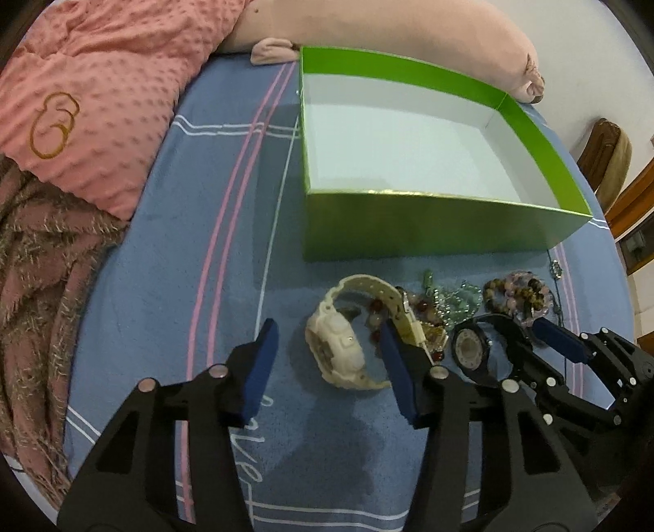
depth excess of the spot at (444, 66) over the spot at (265, 301) (millimeters) ... 149
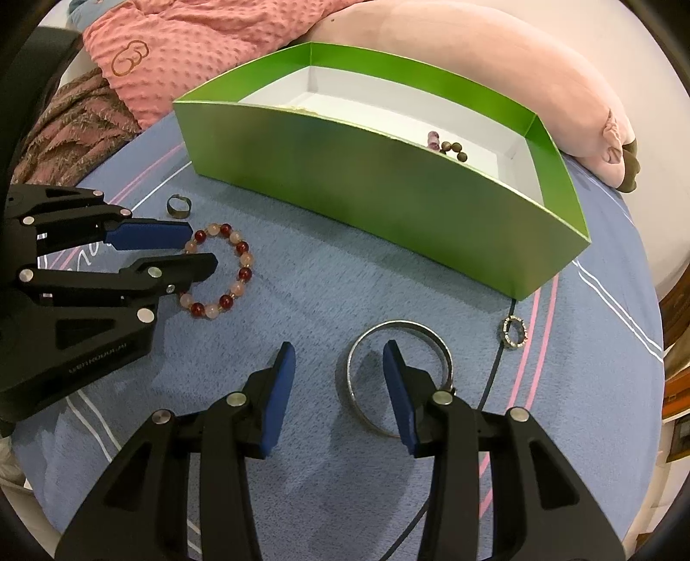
depth excess of the spot at (230, 80) over the spot at (294, 456) (millimeters) ... 58
